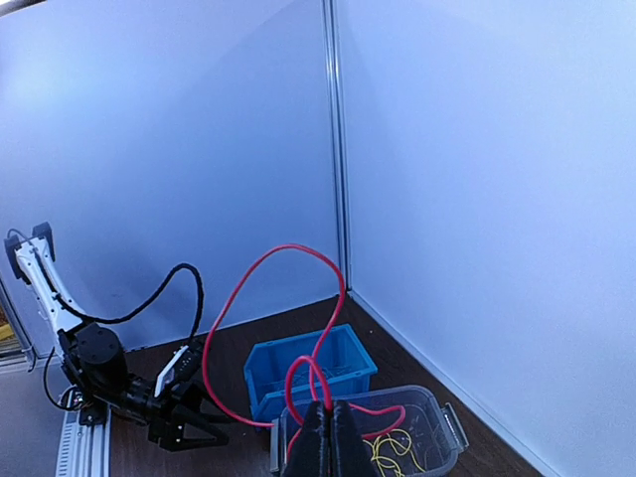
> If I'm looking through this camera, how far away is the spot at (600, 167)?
About 315 mm
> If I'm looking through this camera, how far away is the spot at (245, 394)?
About 664 mm
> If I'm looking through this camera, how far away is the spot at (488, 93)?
About 451 mm
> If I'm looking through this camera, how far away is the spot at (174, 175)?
About 757 mm
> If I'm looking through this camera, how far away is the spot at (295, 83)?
About 815 mm
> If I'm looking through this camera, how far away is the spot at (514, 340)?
About 497 mm
